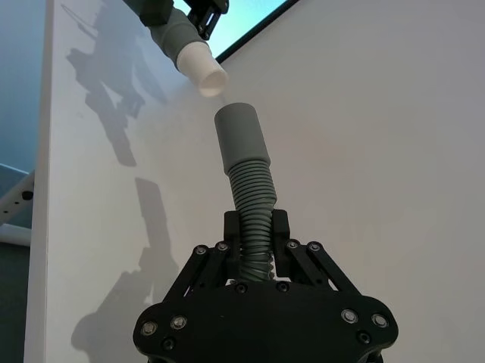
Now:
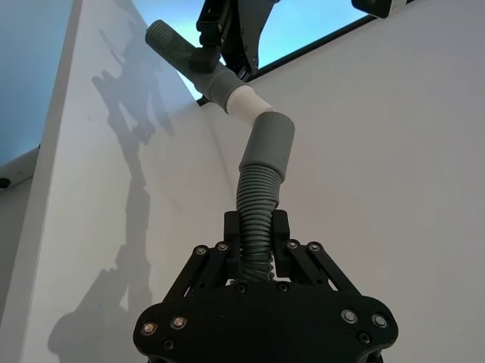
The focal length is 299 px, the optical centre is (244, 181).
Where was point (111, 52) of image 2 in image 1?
[80, 27]
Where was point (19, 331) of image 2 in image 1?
[40, 337]
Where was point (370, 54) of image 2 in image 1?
out of view
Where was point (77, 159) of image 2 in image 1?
[65, 154]
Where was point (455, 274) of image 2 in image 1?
out of view
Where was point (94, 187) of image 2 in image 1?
[89, 179]
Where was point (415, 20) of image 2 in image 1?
out of view
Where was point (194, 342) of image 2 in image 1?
on the gripper
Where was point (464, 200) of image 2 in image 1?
out of view
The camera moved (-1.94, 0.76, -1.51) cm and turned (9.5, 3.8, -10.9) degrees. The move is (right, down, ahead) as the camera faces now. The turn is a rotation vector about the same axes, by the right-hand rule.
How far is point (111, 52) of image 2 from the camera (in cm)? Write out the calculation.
Same point in image 1: (80, 27)
Lens distortion: small
Corrected for the turn = (80, 27) rotated by (-9.5, -3.8, 10.9) degrees = (94, 53)
Parallax in x = 94 - 111 = -17 px
Pixels from centre = 94 - 244 = -150 px
Depth = (focal length * move right - pixels from centre * move ahead) / parallax = (299 * (-1.94) - (-150) * (-1.51)) / (-17) = (-580.06 - 226.5) / (-17) = -806.56 / (-17) = 47.4 cm
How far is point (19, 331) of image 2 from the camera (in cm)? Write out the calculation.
Same point in image 1: (40, 337)
Lens distortion: small
Corrected for the turn = (40, 337) rotated by (-9.5, -3.8, 10.9) degrees = (-49, 365)
Parallax in x = -49 - 19 = -68 px
Pixels from centre = -49 - 244 = -293 px
Depth = (focal length * move right - pixels from centre * move ahead) / parallax = (299 * (-1.94) - (-293) * (-1.51)) / (-68) = (-580.06 - 442.43) / (-68) = -1022.49 / (-68) = 15.0 cm
